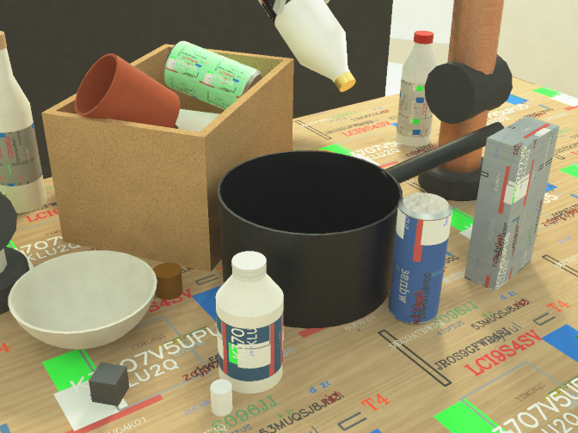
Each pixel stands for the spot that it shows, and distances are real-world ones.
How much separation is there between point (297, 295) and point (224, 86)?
0.337 meters

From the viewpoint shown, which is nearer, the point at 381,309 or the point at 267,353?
the point at 267,353

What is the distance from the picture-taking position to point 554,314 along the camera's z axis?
0.765m

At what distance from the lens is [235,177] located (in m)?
0.813

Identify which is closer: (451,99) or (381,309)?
(381,309)

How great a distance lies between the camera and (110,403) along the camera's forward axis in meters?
0.638

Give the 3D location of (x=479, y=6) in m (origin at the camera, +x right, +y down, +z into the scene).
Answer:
(0.237, -0.262, 0.880)

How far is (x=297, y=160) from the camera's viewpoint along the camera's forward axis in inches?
33.67

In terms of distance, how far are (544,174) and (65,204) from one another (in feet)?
1.825

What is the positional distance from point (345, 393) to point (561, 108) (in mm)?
884

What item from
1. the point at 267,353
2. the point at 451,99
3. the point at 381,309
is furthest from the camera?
the point at 451,99

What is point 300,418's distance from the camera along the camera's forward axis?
62.7 centimetres

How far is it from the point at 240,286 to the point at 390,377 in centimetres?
17.8

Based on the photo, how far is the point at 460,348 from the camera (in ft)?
2.340

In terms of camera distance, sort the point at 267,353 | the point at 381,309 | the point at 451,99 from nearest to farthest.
the point at 267,353 → the point at 381,309 → the point at 451,99

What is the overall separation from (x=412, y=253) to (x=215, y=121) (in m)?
0.261

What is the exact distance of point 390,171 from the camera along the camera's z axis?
0.806 metres

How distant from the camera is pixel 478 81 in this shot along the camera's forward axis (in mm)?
911

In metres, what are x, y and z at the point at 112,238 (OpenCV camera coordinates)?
(-0.212, 0.026, 0.853)

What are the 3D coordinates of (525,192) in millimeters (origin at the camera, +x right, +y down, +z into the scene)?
(256, -26, 763)

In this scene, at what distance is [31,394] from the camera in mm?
649

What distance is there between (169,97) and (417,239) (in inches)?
13.25
